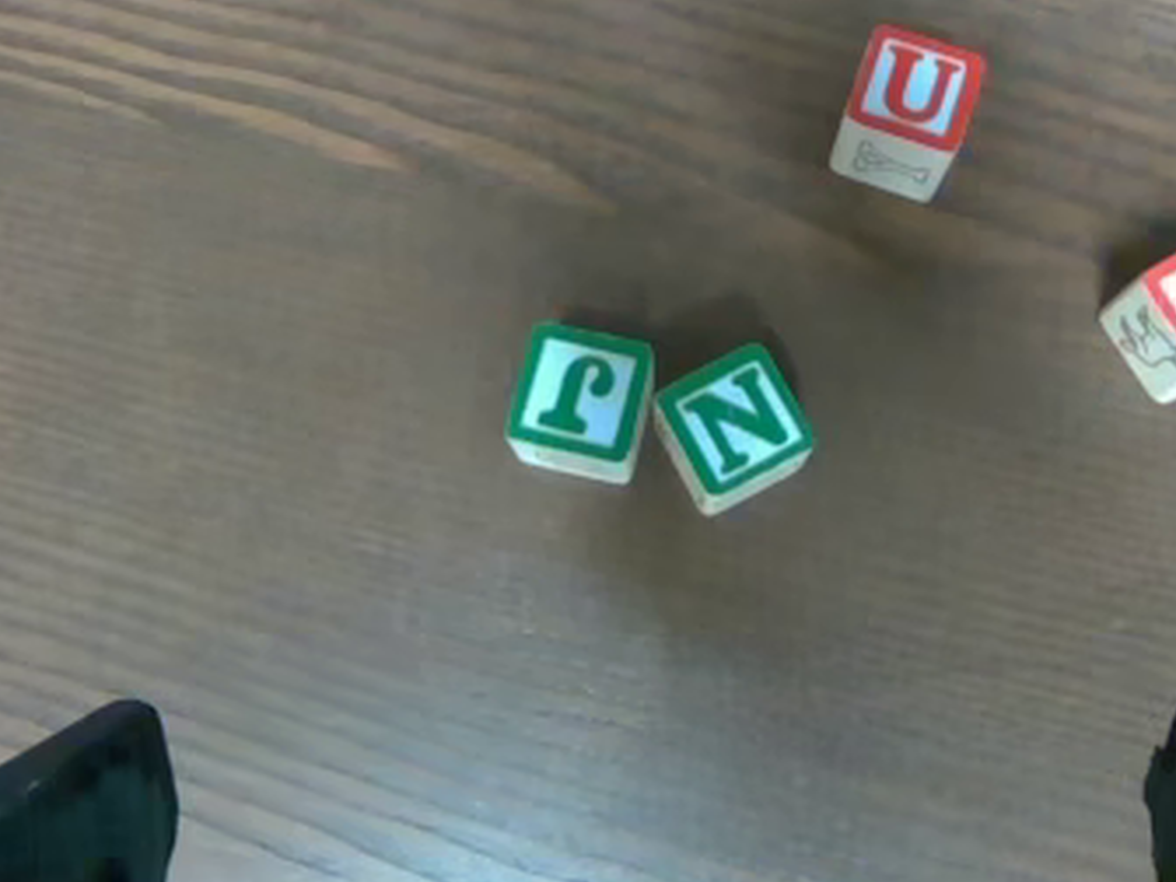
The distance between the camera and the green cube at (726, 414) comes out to 10.6 inches.
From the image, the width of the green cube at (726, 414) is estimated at 1.2 inches.
